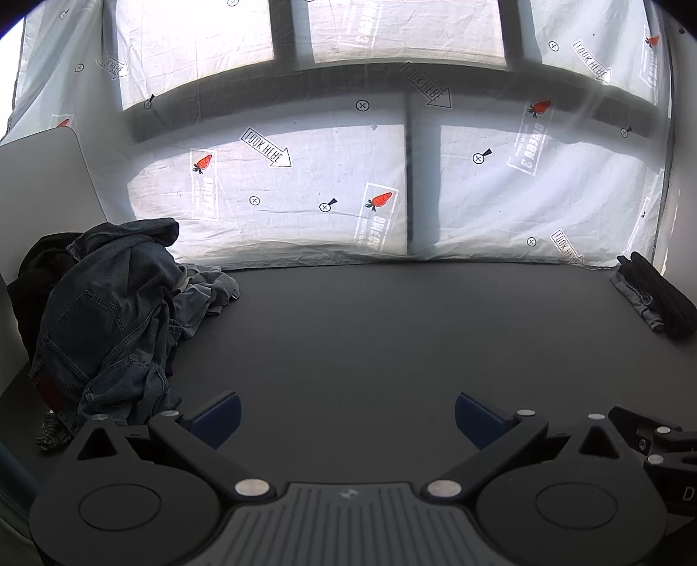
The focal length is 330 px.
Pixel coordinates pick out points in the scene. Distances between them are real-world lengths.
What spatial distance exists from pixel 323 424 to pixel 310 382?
0.09 meters

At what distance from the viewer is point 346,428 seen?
1.437 feet

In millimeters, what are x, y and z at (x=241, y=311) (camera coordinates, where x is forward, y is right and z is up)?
(711, -241, 18)

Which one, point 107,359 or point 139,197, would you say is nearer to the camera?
point 107,359

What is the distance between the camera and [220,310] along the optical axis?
711 millimetres

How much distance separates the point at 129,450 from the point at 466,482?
0.275 feet

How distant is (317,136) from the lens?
671mm

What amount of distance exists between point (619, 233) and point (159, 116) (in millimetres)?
1342

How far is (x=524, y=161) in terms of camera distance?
645mm

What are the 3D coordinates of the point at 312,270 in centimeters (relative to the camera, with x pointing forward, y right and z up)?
(84.4, -9.1, 12.8)

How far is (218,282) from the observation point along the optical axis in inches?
28.18

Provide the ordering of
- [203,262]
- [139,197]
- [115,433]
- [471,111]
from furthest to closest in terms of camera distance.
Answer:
[203,262]
[139,197]
[471,111]
[115,433]

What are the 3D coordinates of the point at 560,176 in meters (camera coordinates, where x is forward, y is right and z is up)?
(0.654, 0.555, 0.371)

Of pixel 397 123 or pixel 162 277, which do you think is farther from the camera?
pixel 397 123

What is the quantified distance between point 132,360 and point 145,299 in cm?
12.0

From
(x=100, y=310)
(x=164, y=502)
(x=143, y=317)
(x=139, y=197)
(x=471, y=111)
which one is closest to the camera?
(x=164, y=502)

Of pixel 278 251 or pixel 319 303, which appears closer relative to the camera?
pixel 319 303

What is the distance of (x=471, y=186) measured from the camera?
707 mm

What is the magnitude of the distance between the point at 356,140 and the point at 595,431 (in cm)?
74.6

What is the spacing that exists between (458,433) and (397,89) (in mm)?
692

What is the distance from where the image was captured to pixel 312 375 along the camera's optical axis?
20.87 inches

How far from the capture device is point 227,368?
1.833 ft

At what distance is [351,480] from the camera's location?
0.37m
